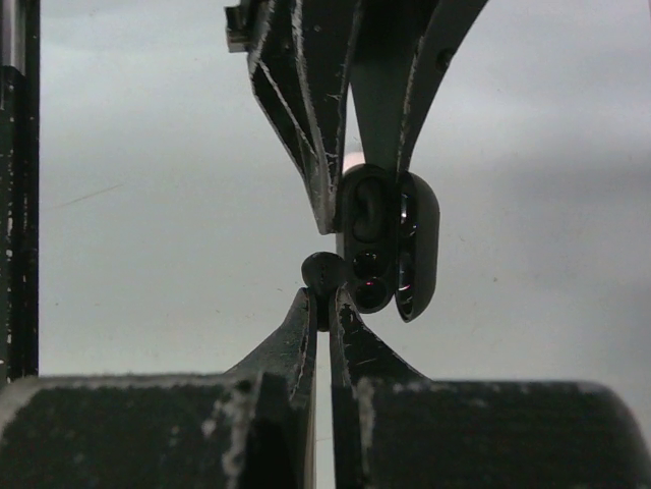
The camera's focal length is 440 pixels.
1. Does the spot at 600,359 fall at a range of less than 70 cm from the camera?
yes
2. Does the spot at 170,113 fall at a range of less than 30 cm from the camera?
no
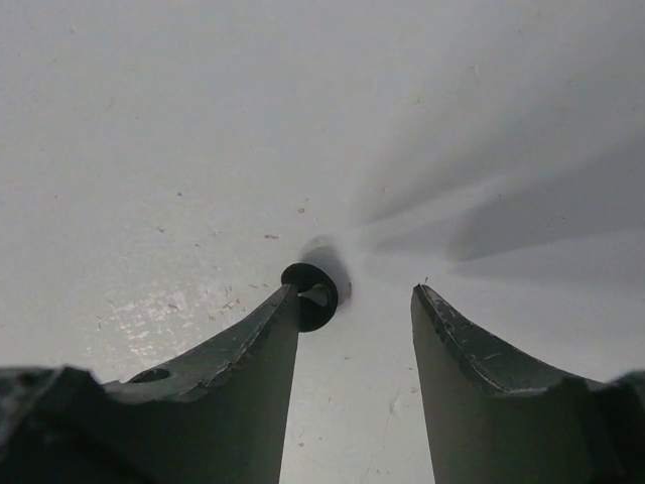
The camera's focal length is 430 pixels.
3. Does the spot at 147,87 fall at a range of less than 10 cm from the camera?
no
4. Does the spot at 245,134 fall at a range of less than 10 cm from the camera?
no
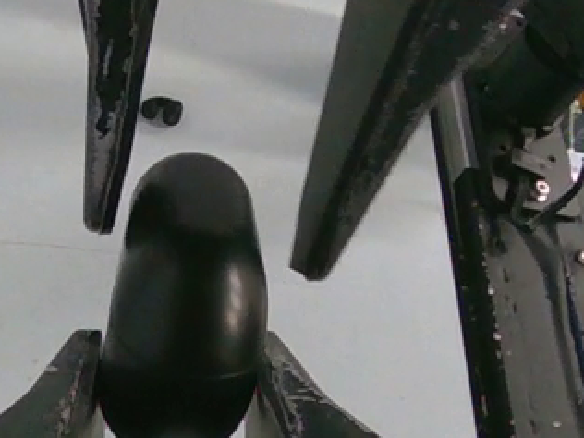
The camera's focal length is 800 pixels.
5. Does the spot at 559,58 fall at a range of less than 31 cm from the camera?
no
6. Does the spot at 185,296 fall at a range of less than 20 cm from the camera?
yes
